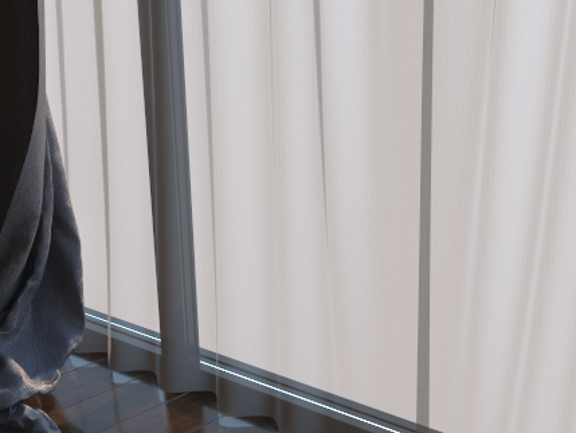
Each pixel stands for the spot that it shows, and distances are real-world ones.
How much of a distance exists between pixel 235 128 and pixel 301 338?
401 millimetres

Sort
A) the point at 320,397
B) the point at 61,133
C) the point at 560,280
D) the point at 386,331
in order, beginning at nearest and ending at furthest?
the point at 560,280
the point at 386,331
the point at 320,397
the point at 61,133

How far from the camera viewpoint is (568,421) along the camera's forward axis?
189cm

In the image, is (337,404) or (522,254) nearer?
(522,254)

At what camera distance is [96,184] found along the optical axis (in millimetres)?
2504

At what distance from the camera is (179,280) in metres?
2.37

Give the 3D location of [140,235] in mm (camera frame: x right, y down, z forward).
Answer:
(-293, 42, 2437)

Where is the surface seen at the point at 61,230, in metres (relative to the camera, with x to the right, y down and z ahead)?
(-0.46, 0.03, 2.49)

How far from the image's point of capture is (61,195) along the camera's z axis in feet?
8.12

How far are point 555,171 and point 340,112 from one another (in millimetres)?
401

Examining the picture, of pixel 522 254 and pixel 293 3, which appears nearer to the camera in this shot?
pixel 522 254

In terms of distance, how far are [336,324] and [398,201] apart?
0.27m

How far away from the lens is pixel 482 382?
1935mm

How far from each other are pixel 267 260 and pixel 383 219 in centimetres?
31

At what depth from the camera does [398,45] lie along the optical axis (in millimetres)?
1889

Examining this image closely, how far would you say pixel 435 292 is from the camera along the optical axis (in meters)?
1.98

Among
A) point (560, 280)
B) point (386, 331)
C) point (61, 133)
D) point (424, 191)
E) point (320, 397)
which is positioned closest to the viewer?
point (560, 280)

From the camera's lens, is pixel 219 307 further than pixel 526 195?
Yes

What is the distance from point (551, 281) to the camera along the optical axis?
180 centimetres

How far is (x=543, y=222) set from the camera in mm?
1793

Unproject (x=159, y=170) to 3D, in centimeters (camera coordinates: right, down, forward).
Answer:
(-24, -9, 230)

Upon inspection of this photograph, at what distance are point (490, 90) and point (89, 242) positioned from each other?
110 cm

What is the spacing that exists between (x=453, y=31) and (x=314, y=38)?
0.25 meters
